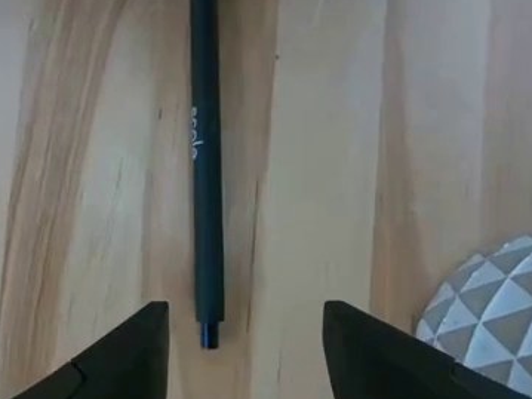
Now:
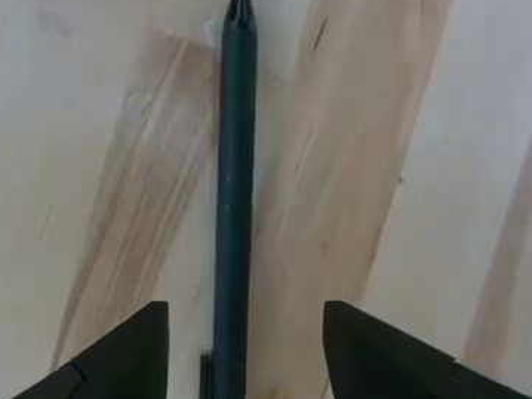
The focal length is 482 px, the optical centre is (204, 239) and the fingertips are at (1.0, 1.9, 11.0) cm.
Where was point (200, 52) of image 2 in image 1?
out of view
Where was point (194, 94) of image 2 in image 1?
[84, 14]
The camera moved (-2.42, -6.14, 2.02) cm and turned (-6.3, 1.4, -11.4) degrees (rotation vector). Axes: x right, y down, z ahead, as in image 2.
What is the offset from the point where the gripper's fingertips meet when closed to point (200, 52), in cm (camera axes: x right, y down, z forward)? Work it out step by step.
In image 1: out of view, so can't triangulate
Depth by eye ≈ 13.2 cm
Right of the camera = (x - centre x) · depth / focal length = (200 - 204) · 13.2 / 482 = -0.1 cm
Down from the camera = (y - centre y) · depth / focal length = (52 - 239) · 13.2 / 482 = -5.1 cm
From the fingertips = (right, down, depth) - fingertips = (-0.1, -5.1, 13.2) - (1.0, 1.9, 11.0) = (-1.1, -7.0, 2.2) cm
Is that point where the fingertips would close? no
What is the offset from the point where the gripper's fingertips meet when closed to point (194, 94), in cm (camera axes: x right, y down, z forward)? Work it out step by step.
In image 1: (84, 14)
Lens distortion: small
Corrected for the turn = (84, 14) rotated by (6.3, -1.4, 11.4) degrees = (119, -78)
Disparity in y = -78 - 94 = -172 px
Pixels from centre = -78 - 239 = -317 px
Depth = (focal length · move down - pixels from centre · move ahead) / disparity = (482 · (-6.14) - (-317) · 2.02) / (-172) = (-2959.48 - (-640.34)) / (-172) = -2319.14 / (-172) = 13.5 cm
Right of the camera = (x - centre x) · depth / focal length = (194 - 204) · 13.5 / 482 = -0.3 cm
Down from the camera = (y - centre y) · depth / focal length = (94 - 239) · 13.5 / 482 = -4.1 cm
From the fingertips = (right, down, depth) - fingertips = (-0.3, -4.1, 13.5) - (1.0, 1.9, 11.0) = (-1.3, -6.0, 2.5) cm
Is that point where the fingertips would close? no
